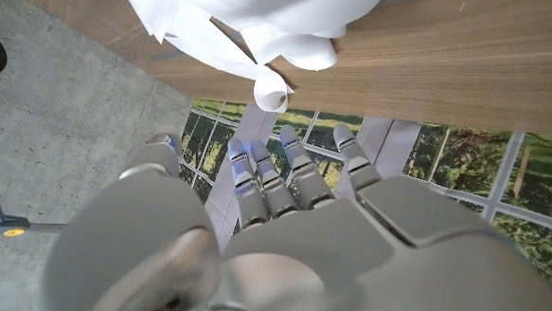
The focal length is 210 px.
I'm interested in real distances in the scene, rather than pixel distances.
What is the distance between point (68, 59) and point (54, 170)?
334 millimetres

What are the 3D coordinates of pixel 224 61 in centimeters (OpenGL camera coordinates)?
(-10.4, 17.5, -42.0)

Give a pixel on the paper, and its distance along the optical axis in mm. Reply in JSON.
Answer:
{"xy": [270, 95], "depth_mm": 475}

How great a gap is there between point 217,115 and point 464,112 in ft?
2.256

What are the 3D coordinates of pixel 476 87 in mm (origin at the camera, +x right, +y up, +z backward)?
(244, 76, -280)

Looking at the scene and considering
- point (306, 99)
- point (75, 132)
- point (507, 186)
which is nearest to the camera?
point (507, 186)

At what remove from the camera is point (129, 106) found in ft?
2.538

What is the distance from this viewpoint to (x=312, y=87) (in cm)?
43.1

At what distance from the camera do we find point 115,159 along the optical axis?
0.769 meters

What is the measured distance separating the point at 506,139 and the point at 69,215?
1150 mm

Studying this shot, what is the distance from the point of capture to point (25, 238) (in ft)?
2.033

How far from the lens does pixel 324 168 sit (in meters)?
0.483

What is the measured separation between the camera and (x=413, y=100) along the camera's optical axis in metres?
0.354

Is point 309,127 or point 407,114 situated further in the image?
point 309,127

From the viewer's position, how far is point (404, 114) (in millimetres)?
399

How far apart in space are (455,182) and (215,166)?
0.611m

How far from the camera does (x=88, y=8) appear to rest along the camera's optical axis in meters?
0.454

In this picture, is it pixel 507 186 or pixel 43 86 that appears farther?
pixel 43 86
